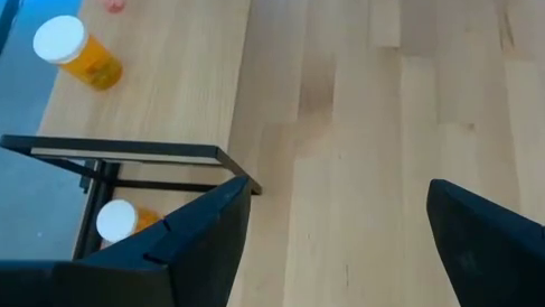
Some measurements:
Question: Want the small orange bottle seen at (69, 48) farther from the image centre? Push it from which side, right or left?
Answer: right

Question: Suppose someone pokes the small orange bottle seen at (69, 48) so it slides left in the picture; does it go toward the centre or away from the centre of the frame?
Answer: away from the centre

